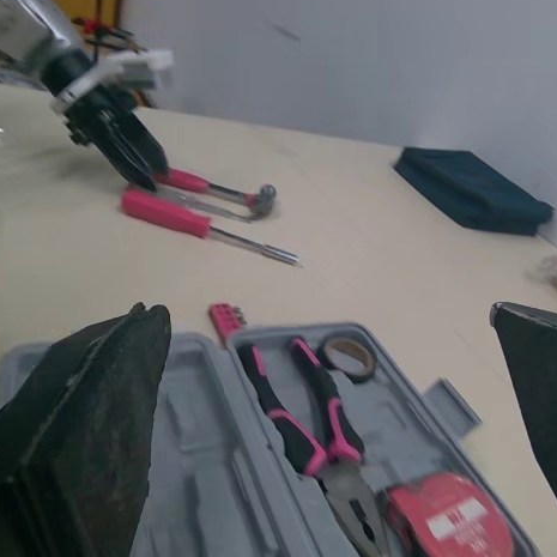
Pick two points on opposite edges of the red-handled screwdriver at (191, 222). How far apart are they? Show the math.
Real size ≈ 17.7 cm
Edge pixels: (122, 198), (298, 261)
Size in the image = sqrt((298 - 122)^2 + (261 - 198)^2) = 187 px
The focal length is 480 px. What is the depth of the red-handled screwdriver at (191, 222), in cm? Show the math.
Distance = focal length * real size / size in the image = 480 * 17.7 / 187 = 45.4 cm
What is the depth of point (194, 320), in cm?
36.1
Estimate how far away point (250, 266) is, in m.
0.451
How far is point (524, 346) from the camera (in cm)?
8.6
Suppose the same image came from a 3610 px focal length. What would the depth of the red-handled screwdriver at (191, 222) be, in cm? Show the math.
Distance = focal length * real size / size in the image = 3610 * 17.7 / 187 = 341.7 cm
